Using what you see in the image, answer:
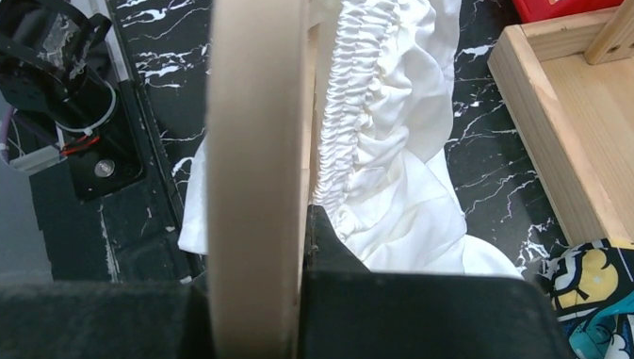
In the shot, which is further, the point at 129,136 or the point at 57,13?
the point at 129,136

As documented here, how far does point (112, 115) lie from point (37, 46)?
112 mm

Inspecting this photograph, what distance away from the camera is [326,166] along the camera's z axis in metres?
0.15

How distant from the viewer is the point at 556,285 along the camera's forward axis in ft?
1.04

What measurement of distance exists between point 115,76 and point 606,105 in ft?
1.68

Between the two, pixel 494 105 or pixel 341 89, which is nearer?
pixel 341 89

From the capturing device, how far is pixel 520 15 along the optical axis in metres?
0.41

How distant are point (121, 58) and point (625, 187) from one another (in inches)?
20.87

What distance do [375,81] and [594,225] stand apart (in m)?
0.26

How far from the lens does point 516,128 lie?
15.43 inches

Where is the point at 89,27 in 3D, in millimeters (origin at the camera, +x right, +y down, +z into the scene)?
(-196, -131, 347)

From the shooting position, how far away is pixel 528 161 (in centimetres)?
38.1

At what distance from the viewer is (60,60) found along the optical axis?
1.059ft

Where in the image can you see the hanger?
(258, 105)

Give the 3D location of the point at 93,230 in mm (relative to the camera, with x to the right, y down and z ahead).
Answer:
(-210, 48, 385)

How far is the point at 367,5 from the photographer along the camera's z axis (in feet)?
0.45

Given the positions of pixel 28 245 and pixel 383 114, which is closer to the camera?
pixel 383 114

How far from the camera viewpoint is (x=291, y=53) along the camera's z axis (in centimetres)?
4.3
